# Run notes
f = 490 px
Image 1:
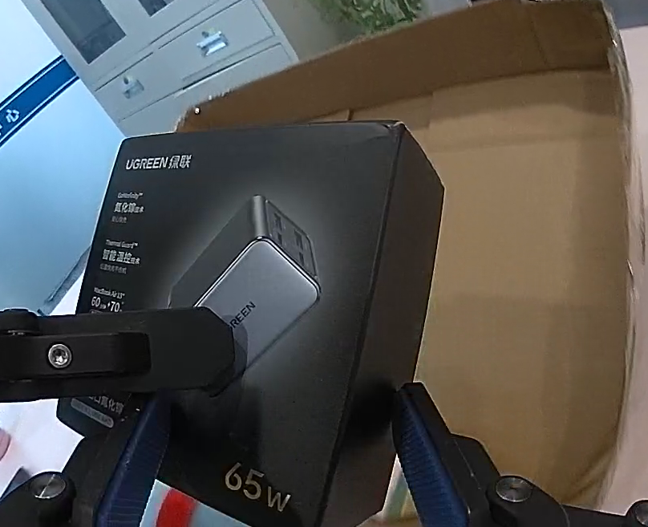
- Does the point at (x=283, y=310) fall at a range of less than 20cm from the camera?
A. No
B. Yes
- B
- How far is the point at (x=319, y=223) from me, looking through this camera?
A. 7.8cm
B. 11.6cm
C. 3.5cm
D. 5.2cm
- B
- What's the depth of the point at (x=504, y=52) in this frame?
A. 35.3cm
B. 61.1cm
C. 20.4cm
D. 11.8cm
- A
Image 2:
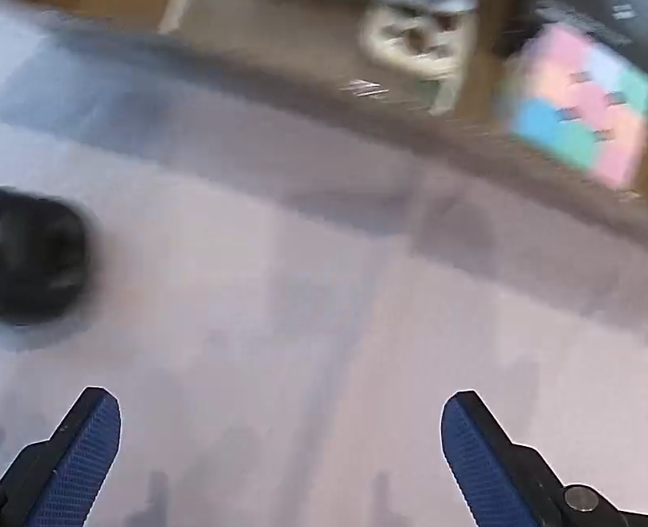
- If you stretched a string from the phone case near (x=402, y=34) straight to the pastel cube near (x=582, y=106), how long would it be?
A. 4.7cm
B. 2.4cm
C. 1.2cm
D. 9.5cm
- D
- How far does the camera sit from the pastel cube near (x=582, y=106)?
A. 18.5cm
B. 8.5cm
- A
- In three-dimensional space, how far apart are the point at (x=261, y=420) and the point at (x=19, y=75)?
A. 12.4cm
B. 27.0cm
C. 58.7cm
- B
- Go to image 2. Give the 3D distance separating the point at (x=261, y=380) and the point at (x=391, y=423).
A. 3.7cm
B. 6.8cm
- B
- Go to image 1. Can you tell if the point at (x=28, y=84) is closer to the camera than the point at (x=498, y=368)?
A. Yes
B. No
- B
